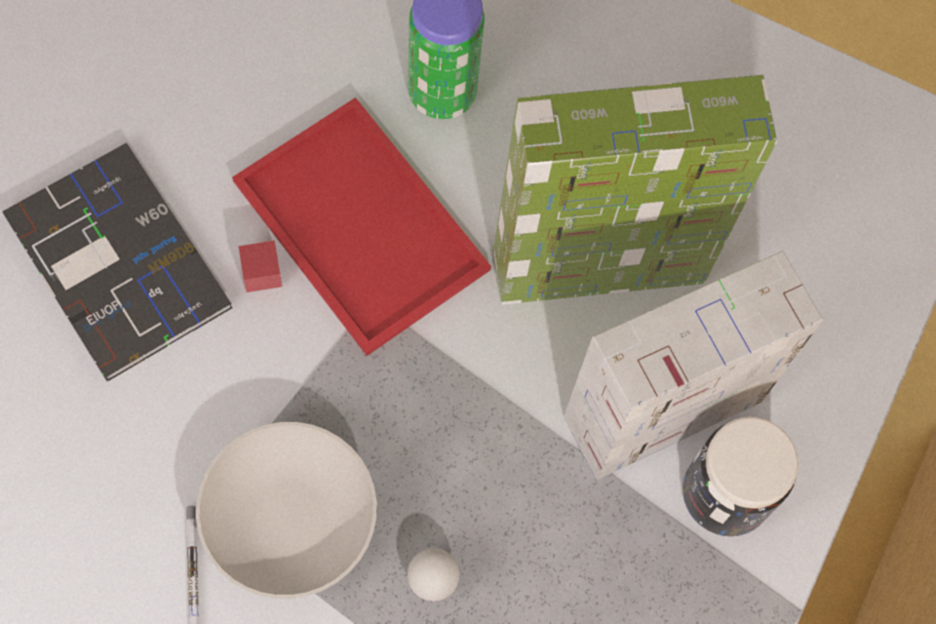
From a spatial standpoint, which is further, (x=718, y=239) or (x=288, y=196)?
(x=288, y=196)

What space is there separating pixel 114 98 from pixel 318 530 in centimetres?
44.8

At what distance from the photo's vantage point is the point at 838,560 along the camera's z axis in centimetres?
216.5

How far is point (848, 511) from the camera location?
86.13 inches

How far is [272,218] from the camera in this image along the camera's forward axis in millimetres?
1468

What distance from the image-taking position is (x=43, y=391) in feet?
4.65

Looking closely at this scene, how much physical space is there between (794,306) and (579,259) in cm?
21.2

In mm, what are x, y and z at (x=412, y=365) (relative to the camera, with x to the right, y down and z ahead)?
(-48, 46, 1439)

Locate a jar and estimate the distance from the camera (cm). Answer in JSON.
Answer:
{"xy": [445, 56], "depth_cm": 140.2}

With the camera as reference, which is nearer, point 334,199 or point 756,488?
point 756,488

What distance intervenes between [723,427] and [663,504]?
0.12 meters

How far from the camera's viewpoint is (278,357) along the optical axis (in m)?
1.44

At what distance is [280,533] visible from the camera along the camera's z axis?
1.38m

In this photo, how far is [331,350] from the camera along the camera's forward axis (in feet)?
4.72

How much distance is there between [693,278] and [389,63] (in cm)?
34.9

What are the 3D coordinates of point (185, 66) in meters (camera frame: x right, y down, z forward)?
(-0.262, -0.227, 1.528)

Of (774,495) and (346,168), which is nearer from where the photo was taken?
(774,495)

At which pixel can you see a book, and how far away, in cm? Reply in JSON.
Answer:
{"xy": [117, 261], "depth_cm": 144.8}

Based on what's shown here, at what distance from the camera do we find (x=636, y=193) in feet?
4.13
